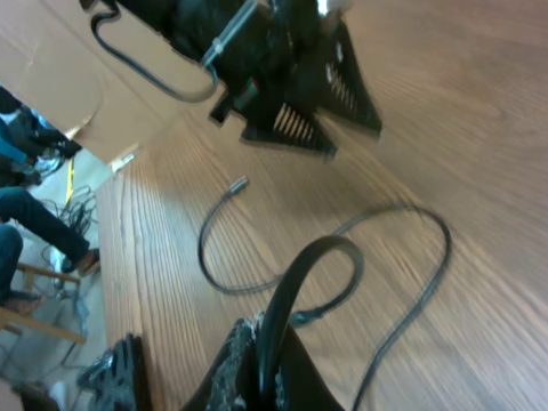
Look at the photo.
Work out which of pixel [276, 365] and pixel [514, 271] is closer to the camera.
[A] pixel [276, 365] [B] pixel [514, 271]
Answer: A
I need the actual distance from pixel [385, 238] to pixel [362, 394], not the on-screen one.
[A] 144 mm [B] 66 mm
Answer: A
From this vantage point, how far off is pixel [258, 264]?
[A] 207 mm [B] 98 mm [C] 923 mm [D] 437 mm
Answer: D
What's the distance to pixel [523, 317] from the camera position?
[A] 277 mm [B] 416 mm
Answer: A
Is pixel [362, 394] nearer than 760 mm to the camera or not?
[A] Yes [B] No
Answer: A
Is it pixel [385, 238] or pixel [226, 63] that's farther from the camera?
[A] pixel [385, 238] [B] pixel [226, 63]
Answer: A
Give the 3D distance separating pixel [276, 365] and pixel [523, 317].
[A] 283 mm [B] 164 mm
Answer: A
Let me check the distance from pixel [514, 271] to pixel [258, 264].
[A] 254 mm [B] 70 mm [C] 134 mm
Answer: A
